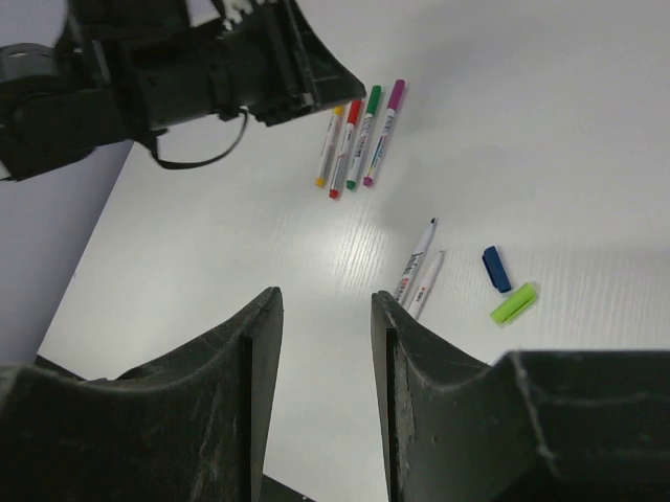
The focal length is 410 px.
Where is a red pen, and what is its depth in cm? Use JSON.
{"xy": [340, 167], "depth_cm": 49.2}
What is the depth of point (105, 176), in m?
0.78
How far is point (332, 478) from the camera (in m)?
0.37
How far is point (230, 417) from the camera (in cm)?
8.3
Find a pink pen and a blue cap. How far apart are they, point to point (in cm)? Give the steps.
Pink pen: at (399, 88), depth ~ 49.3 cm
Blue cap: at (492, 260), depth ~ 36.3 cm
Offset in the image plane ~ 21.3 cm
Depth offset = 49.3 - 36.3 = 13.0 cm
Distance = sqrt(offset in the image plane**2 + depth offset**2) = sqrt(21.3**2 + 13.0**2) = 25.0 cm
